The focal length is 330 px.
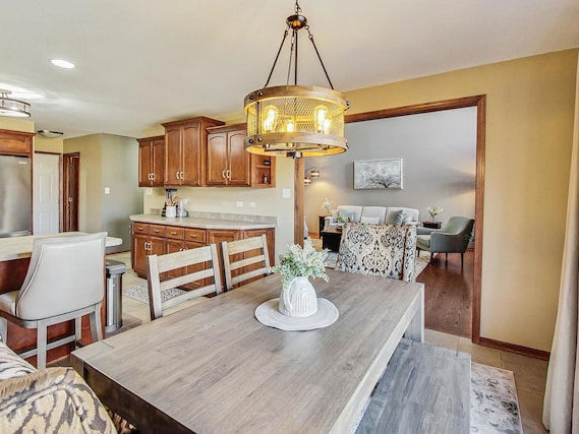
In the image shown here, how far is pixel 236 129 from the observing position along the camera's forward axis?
4099 mm

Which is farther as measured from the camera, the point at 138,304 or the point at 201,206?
the point at 201,206

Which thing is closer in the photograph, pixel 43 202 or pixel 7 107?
pixel 7 107

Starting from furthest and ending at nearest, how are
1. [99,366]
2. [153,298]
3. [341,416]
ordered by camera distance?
[153,298]
[99,366]
[341,416]

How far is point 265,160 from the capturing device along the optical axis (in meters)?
4.17

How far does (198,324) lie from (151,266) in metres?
0.39

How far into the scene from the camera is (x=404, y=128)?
26.4 feet

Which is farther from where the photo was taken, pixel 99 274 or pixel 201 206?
pixel 201 206

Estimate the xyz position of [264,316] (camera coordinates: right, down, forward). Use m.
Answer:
(-0.11, 0.44, 1.45)

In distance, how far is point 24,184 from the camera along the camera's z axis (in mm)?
4730

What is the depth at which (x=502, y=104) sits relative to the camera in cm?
263

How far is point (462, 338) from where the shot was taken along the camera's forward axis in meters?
2.85

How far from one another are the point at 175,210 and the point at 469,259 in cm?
538

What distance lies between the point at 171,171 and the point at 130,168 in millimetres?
2380

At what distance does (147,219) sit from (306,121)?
12.6ft

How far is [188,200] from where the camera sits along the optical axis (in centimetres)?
522

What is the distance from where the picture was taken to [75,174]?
675 centimetres

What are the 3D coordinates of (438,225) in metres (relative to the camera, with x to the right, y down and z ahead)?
(3.37, 0.19, 7.44)

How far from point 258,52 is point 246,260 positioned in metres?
1.58

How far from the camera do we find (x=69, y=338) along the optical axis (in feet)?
7.71

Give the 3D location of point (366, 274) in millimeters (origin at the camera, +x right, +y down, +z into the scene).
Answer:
(537, 402, 2277)

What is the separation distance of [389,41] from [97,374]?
2506 millimetres

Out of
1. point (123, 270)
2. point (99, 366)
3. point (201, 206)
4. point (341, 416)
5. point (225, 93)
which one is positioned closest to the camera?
point (341, 416)
